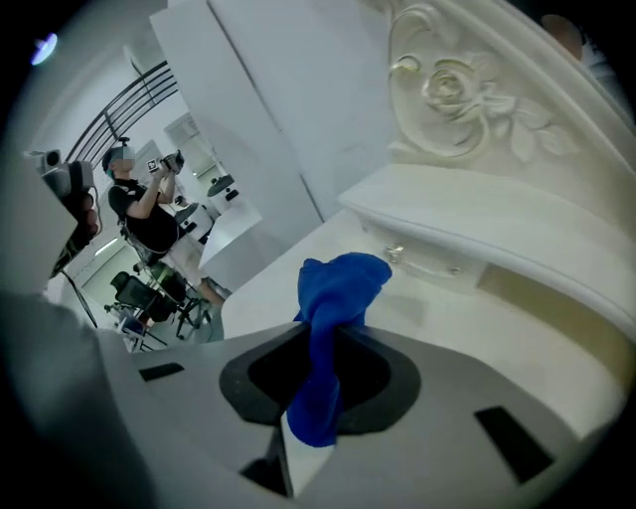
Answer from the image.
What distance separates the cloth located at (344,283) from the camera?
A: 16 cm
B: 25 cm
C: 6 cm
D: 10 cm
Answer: D: 10 cm
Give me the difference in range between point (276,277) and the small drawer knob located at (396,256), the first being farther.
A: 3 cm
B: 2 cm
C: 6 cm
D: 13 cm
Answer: D: 13 cm
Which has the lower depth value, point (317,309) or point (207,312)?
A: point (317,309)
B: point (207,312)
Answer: A: point (317,309)
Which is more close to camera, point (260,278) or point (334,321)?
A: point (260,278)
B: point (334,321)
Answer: B: point (334,321)
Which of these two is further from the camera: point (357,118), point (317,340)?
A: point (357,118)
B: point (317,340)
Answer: A: point (357,118)
